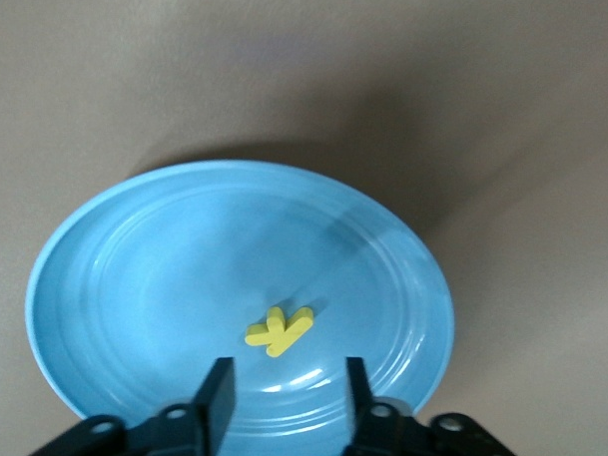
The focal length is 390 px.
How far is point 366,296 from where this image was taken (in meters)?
0.193

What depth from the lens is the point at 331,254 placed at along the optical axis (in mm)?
182

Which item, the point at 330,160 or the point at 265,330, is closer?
the point at 330,160

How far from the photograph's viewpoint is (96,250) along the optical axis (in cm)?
17.2

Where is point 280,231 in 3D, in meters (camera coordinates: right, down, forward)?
(-0.011, 0.002, 0.177)

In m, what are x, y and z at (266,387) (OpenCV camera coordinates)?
(-0.022, 0.091, 0.220)

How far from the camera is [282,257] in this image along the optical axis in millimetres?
183

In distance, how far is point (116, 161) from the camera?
16.6 centimetres

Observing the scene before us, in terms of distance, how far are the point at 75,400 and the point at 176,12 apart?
7.44 inches

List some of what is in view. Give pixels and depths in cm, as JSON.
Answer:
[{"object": "blue plate", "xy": [142, 288], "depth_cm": 18.9}]

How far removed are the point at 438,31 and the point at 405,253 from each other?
0.291 feet

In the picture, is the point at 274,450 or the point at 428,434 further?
the point at 274,450

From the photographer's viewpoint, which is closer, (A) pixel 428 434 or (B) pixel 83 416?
(A) pixel 428 434

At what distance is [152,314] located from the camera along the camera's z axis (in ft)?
0.644

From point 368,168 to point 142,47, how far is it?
3.99 inches

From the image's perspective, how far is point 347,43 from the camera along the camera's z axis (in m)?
0.147

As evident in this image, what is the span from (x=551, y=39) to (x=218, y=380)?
18.2 centimetres

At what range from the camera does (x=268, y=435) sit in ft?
0.757
